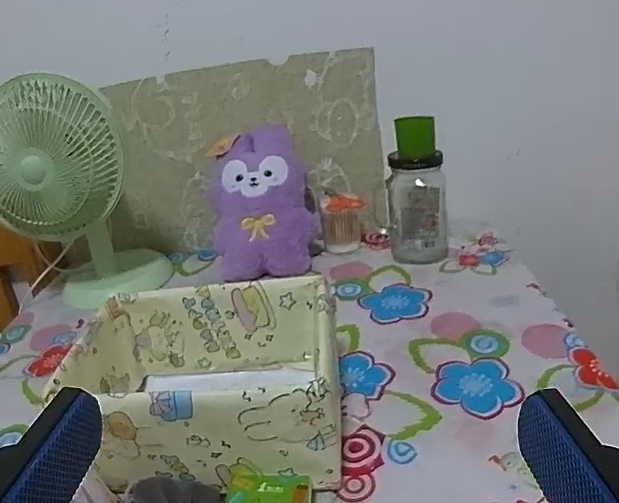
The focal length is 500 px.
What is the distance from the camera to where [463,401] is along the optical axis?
38.5 centimetres

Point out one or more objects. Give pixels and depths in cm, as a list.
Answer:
- purple plush toy (260,213): 64.4 cm
- green desk fan (46,189): 52.8 cm
- yellow fabric storage box (227,407): 28.3 cm
- green lid (415,138): 59.2 cm

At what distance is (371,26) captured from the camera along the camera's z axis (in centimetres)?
66.7

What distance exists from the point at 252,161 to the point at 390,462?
0.459 metres

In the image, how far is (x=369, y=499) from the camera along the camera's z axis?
30.6 cm

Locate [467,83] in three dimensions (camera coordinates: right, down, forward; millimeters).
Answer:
(237, -252, 692)

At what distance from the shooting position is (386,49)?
678 mm

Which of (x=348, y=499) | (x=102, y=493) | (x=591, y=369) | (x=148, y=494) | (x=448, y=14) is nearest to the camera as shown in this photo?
(x=102, y=493)

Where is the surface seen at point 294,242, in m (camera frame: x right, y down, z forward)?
(-0.019, -0.011, 0.649)

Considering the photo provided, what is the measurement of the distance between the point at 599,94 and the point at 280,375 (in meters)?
0.664

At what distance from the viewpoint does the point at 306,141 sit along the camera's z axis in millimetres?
733

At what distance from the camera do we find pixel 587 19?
640mm

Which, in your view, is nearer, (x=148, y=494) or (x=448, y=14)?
(x=148, y=494)

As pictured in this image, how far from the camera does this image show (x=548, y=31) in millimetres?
654

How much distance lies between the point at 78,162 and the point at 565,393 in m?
0.554

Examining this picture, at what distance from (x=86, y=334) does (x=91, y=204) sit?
24.7 centimetres

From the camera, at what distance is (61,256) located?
2.591ft

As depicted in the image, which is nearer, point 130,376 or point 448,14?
point 130,376
